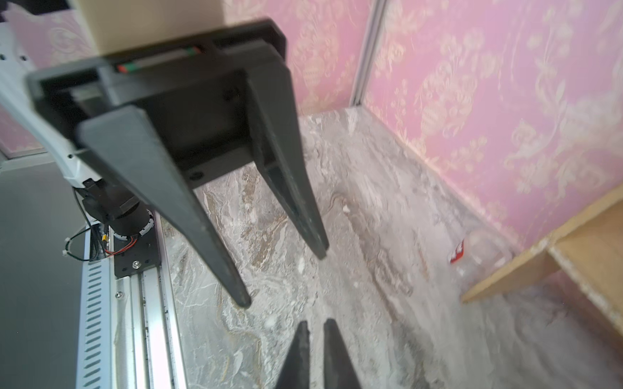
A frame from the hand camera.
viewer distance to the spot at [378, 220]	57.8 cm.
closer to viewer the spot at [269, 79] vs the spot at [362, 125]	The spot at [269, 79].
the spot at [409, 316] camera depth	44.4 cm.
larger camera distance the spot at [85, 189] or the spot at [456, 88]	The spot at [456, 88].
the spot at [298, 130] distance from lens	10.8 cm.
